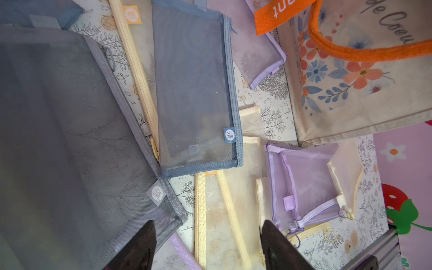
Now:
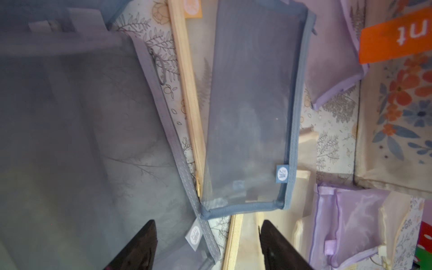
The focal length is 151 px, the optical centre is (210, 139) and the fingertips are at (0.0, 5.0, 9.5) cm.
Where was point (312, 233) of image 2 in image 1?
[270, 189]
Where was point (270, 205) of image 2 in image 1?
[226, 164]
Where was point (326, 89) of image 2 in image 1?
[258, 73]
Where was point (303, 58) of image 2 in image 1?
[228, 48]
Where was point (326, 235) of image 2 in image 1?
[284, 192]
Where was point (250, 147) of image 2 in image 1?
[198, 116]
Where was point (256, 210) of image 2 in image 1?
[214, 169]
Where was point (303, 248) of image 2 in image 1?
[266, 204]
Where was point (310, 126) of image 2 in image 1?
[252, 102]
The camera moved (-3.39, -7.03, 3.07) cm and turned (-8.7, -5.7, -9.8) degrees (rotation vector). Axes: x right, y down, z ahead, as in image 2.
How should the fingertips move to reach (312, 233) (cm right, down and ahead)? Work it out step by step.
Same point in image 1: (270, 189)
Lens distortion: small
Without the rotation = (270, 189) rotated by (8.7, 5.7, 9.8) degrees = (277, 177)
Parallax in y = 177 - 233 = -56 px
Pixels from centre = 177 - 139 = 38 px
Depth = (focal length · move down - pixels from centre · move ahead) / parallax = (151 · (-7.03) - 38 · 3.07) / (-56) = (-1061.53 - 116.66) / (-56) = -1178.19 / (-56) = 21.0 cm
Right of the camera ≈ 14.2 cm
Down from the camera ≈ 12.1 cm
From the fingertips = (right, down, depth) - fingertips = (14.2, 12.1, 21.0) - (0.0, 5.0, 9.5) = (14.2, 7.1, 11.5) cm
Is that point where the fingertips would close? no
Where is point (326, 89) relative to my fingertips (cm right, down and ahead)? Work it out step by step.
Same point in image 1: (258, 73)
Lens distortion: small
Without the rotation = (258, 73) rotated by (8.7, 5.7, 9.8) degrees = (294, 52)
Parallax in y = 52 - 89 = -37 px
Pixels from centre = 52 - 139 = -87 px
Depth = (focal length · move down - pixels from centre · move ahead) / parallax = (151 · (-7.03) - (-87) · 3.07) / (-37) = (-1061.53 - (-267.09)) / (-37) = -794.44 / (-37) = 21.5 cm
Right of the camera ≈ 16.5 cm
Down from the camera ≈ -6.7 cm
From the fingertips = (right, down, depth) - fingertips = (16.5, -6.7, 21.5) - (0.0, 5.0, 9.5) = (16.5, -11.7, 12.0) cm
Is that point where the fingertips would close? no
